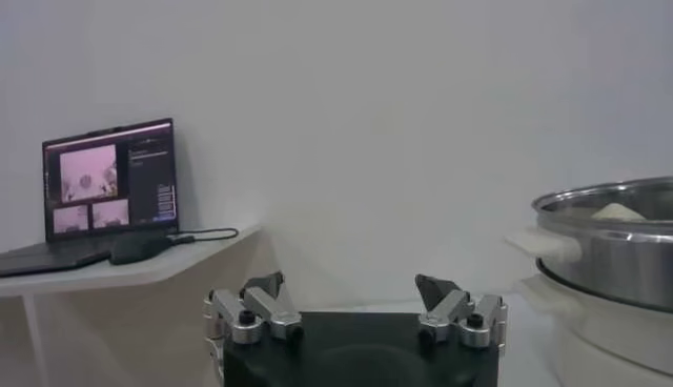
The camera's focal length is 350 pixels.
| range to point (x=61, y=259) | 0.562m |
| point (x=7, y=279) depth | 0.527m |
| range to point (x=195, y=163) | 0.805m |
